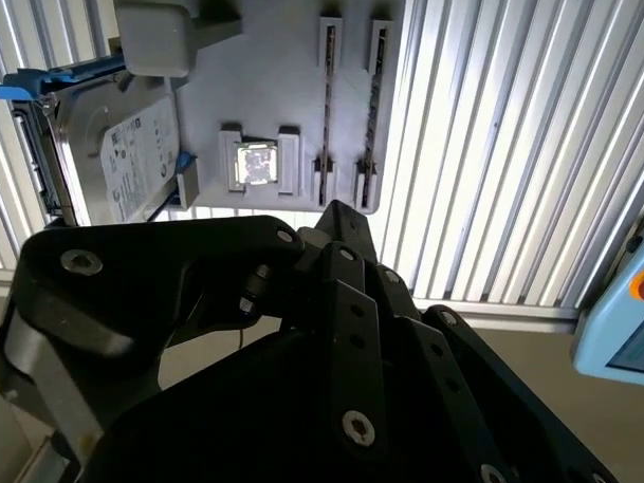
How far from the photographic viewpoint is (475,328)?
456 millimetres

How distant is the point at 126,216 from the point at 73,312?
0.698ft

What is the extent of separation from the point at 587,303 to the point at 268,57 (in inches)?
15.67

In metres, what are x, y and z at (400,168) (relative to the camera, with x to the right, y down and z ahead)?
(0.067, -0.063, 0.359)

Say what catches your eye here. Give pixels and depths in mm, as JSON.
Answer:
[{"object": "grey tray", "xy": [272, 85], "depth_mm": 320}, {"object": "square chip", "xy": [257, 164], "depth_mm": 345}, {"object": "ram", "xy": [328, 106], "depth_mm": 326}]

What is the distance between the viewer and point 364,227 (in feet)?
0.488

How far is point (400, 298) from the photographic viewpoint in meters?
0.114

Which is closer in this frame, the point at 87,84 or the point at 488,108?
the point at 87,84

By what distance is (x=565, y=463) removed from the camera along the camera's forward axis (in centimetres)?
7.6

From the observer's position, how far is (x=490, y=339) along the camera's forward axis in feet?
1.529

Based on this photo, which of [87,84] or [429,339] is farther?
[87,84]

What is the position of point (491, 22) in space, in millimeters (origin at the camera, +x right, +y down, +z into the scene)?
(123, -159, 301)

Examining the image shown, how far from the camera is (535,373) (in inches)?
19.47

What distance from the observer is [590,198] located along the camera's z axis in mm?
372

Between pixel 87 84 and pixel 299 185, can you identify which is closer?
pixel 87 84

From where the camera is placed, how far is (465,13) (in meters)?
0.298

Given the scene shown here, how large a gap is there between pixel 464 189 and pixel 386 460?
1.114 feet

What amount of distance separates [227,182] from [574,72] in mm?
286
